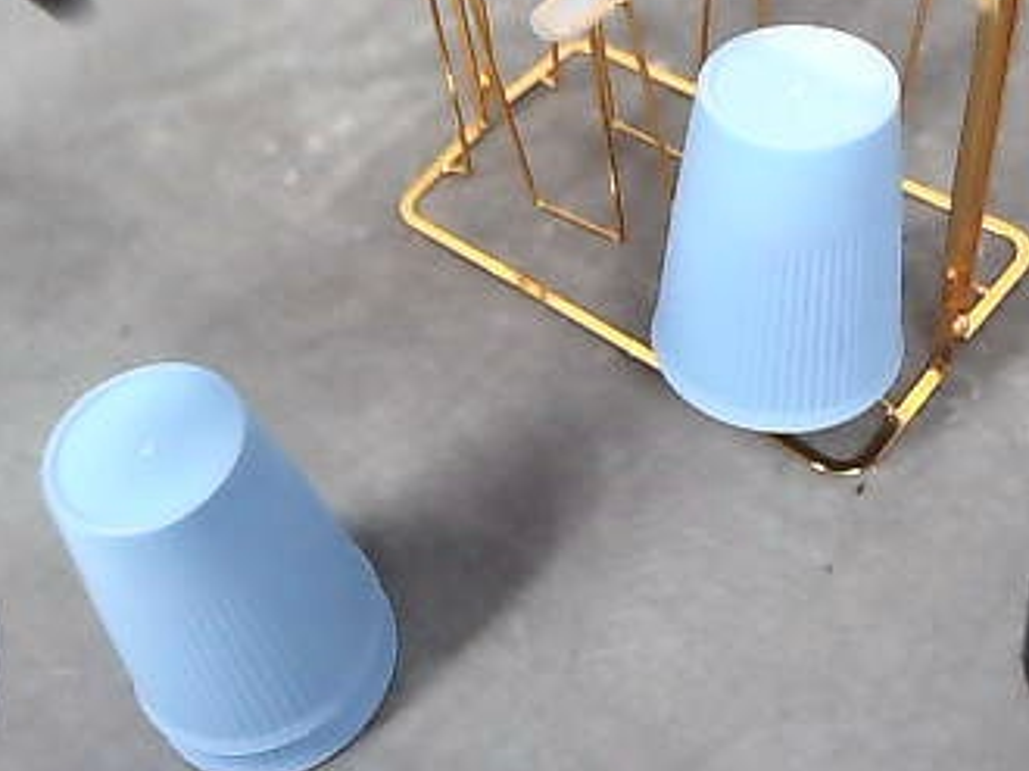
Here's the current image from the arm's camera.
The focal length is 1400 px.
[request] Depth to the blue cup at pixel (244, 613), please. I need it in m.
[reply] The camera is 0.388 m from the blue cup at pixel (244, 613).
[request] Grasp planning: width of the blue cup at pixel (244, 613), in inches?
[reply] It's about 2.7 in across.
